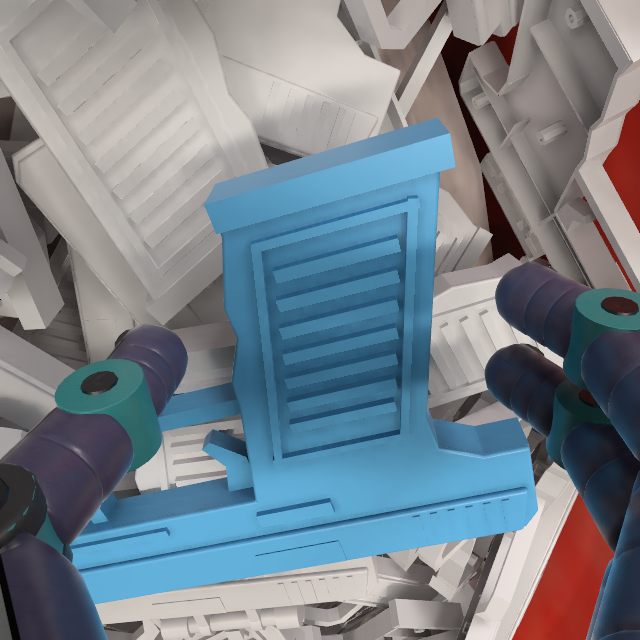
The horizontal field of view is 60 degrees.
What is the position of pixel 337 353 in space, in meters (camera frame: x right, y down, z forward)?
(0.004, 0.008, 0.131)

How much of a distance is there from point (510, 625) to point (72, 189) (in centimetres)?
34.5

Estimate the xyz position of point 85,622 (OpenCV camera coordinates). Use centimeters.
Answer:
(-2.7, 3.5, 6.5)

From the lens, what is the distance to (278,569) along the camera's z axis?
0.560 ft

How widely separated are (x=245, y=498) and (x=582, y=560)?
348 millimetres

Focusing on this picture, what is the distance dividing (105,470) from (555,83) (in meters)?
0.198

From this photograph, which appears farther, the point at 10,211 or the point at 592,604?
the point at 592,604

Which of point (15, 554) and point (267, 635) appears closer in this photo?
point (15, 554)

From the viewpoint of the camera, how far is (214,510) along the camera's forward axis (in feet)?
0.527

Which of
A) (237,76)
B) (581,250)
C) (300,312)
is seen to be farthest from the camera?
(581,250)

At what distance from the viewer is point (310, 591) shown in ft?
0.656

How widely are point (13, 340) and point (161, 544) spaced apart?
0.075 metres

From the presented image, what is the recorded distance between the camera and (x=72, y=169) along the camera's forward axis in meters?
0.135

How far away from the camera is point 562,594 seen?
445mm

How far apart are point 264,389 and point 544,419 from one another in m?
0.064

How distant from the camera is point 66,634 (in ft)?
0.200

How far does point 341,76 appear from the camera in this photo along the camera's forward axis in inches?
6.15

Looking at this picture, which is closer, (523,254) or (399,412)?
(399,412)

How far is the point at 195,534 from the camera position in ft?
0.545

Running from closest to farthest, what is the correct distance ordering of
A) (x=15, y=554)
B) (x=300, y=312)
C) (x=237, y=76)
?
(x=15, y=554)
(x=300, y=312)
(x=237, y=76)

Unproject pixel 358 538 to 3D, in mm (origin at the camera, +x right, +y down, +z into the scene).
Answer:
(11, 64, 163)

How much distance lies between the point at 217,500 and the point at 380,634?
21.8cm

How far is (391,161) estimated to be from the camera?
10.5 centimetres
